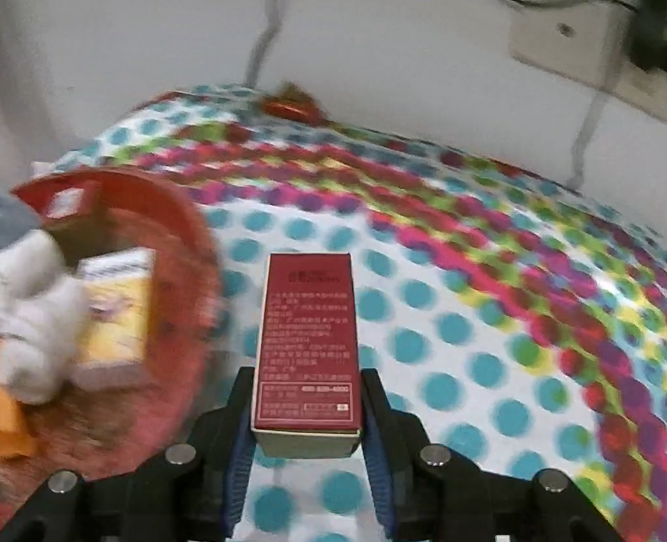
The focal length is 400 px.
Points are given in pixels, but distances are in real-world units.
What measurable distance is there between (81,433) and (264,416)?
16.1 centimetres

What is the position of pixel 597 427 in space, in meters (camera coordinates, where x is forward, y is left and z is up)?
(0.192, -0.165, -0.095)

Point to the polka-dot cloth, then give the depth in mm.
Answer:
(475,343), 236 mm

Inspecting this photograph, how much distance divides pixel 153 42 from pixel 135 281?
1.410 feet

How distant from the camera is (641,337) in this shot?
9.32 inches

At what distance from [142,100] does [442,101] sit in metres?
0.46

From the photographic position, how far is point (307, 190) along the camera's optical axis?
33.7 cm

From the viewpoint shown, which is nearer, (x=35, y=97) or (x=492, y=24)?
(x=492, y=24)

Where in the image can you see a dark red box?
[306, 343]

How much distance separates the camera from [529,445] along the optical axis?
0.19 metres

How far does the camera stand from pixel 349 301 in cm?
11.8

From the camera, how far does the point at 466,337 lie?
9.41 inches

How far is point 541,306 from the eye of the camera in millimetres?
258

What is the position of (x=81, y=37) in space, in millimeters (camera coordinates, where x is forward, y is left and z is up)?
(493, 425, 407)

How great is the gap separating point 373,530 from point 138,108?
49.0 centimetres

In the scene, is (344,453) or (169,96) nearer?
(344,453)

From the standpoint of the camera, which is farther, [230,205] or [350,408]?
[230,205]

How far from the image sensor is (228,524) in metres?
0.06

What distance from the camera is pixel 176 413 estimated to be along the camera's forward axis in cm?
15.9

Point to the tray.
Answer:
(190, 240)
